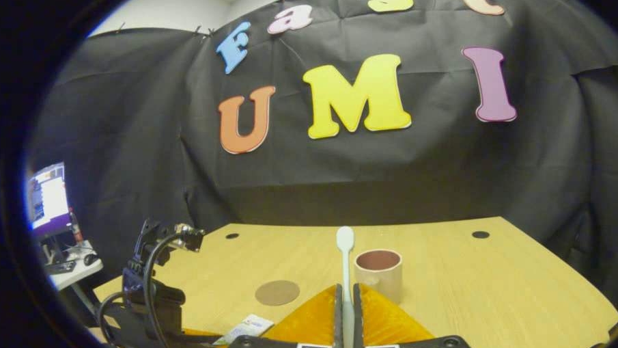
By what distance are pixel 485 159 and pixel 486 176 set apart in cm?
6.0

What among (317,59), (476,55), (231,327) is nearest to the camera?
(231,327)

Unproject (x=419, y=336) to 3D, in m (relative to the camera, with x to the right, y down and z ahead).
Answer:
(0.045, 0.083, 0.062)

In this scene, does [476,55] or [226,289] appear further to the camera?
[476,55]

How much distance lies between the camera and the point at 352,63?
0.691m

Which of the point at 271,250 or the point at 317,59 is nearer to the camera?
the point at 271,250

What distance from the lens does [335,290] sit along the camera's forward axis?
12.3 cm

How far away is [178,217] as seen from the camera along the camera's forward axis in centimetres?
79.9

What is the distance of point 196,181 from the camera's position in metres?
0.859

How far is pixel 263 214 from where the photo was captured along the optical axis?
2.690 feet

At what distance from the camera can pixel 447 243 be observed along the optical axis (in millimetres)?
439

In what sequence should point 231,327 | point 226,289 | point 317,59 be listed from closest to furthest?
point 231,327 → point 226,289 → point 317,59

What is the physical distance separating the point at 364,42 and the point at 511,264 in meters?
0.904

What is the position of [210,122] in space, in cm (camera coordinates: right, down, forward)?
(-44.1, -26.1, 87.4)

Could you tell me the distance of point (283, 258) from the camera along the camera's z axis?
0.522 m

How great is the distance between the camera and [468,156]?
1.762 ft

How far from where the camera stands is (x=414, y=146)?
60.5cm

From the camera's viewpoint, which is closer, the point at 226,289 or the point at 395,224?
the point at 226,289

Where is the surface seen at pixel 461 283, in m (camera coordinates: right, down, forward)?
(0.266, 0.223, 0.275)

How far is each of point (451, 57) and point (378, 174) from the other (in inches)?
21.09

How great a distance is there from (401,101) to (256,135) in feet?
1.750

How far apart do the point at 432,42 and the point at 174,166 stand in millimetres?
1141

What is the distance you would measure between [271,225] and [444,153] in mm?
680
